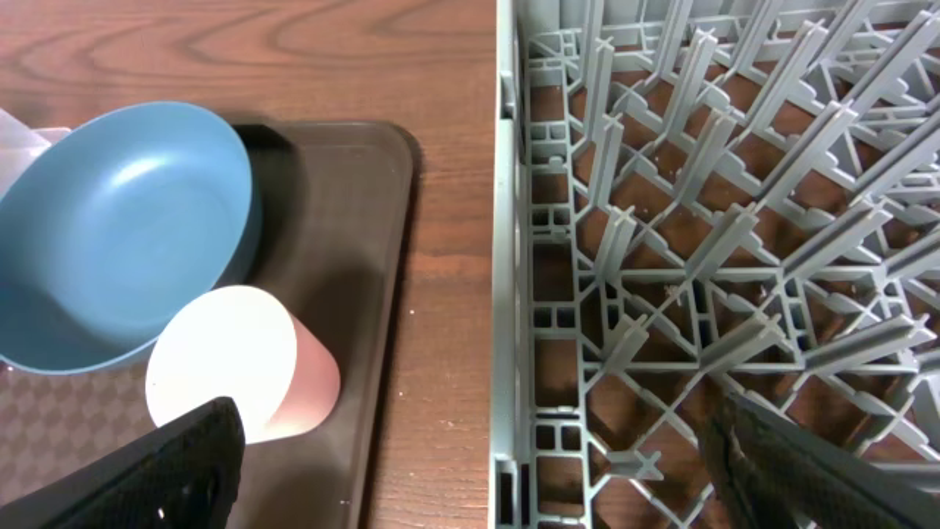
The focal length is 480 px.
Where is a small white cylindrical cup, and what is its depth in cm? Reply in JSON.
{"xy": [237, 351], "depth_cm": 22.5}
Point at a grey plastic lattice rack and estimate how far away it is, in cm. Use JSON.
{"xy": [720, 124], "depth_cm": 23.1}
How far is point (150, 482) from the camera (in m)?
0.070
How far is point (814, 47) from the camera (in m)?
0.252
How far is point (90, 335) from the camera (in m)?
0.333
